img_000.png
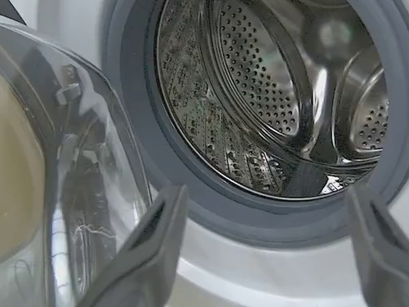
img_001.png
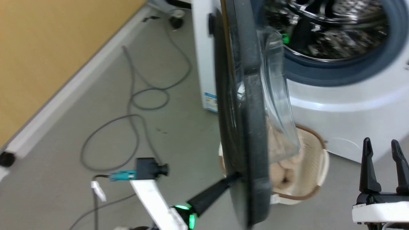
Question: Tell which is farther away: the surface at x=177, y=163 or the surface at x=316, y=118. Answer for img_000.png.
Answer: surface at x=316, y=118

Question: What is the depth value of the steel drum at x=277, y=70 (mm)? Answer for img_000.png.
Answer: 749

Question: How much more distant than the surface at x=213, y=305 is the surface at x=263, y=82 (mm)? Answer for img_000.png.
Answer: 244

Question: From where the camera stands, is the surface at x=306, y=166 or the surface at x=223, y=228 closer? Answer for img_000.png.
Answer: surface at x=223, y=228

